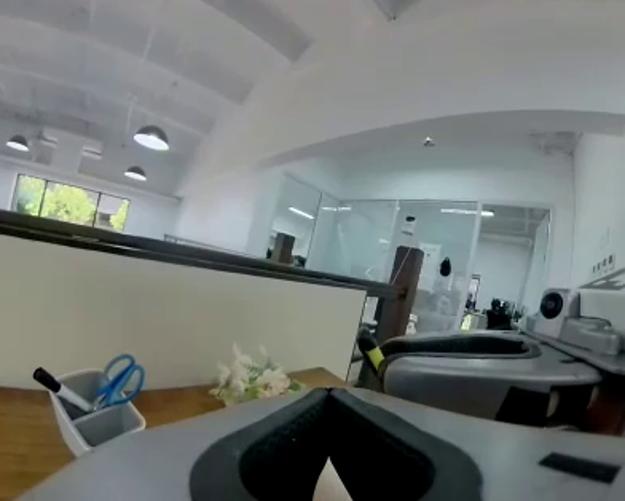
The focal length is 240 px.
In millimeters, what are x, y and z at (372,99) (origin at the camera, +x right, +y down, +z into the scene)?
(489, -1290, 1841)

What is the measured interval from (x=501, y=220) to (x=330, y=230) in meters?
2.802

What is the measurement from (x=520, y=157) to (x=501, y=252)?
4.888 feet

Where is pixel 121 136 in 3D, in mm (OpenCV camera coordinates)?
(-4228, -2587, 4376)

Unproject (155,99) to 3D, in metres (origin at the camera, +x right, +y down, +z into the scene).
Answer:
(-2.860, -2.772, 3.627)

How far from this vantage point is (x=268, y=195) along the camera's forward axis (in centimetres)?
350.8

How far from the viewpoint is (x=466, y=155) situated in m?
2.917

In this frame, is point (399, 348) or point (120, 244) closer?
point (399, 348)

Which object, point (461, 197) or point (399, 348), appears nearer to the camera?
point (399, 348)

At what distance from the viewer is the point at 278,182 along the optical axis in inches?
140.72

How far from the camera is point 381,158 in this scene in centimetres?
373.1

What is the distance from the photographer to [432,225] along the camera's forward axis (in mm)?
3202

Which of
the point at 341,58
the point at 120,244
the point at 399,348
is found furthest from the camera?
the point at 341,58

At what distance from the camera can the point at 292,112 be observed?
2.620 m

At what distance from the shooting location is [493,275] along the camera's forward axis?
317.1cm

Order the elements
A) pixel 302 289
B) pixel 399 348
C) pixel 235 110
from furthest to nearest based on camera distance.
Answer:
pixel 235 110
pixel 302 289
pixel 399 348

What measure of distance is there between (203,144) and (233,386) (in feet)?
17.637

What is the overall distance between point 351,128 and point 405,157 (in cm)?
192.1

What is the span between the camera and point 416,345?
13.0 cm

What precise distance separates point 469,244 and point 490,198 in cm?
68.0

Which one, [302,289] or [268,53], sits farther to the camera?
[268,53]

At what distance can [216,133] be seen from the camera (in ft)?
13.948

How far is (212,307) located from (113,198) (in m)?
6.202
